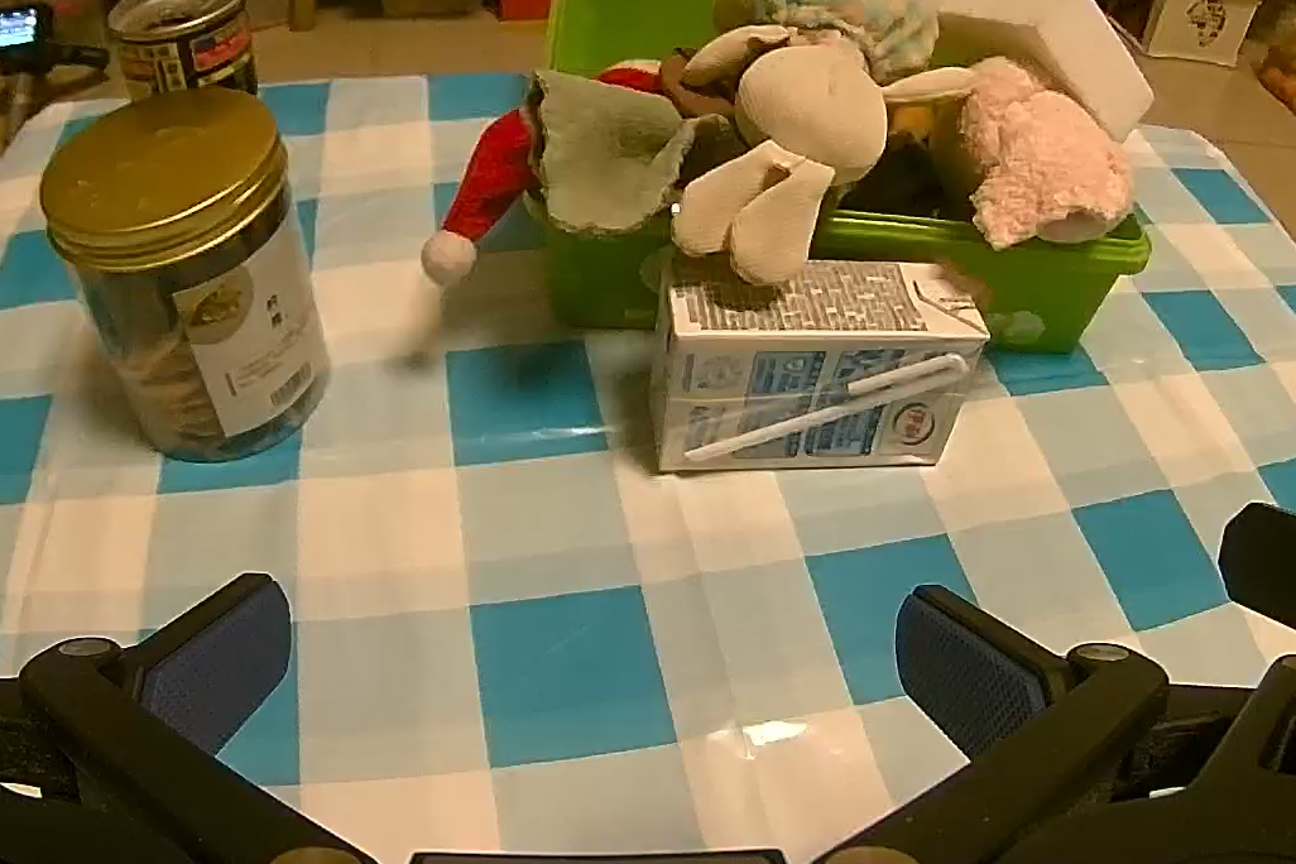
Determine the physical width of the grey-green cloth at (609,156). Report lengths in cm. That'd be about 4.3 cm.
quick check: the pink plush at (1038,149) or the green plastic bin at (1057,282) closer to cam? That's the pink plush.
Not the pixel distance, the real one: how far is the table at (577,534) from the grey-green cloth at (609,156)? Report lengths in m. Close to 0.123 m.
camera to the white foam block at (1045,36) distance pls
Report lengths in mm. Roughly 304 mm from the viewpoint.
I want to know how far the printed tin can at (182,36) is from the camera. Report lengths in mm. It's roughly 289 mm from the lens.
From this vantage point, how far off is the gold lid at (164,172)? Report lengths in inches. 10.4 in.
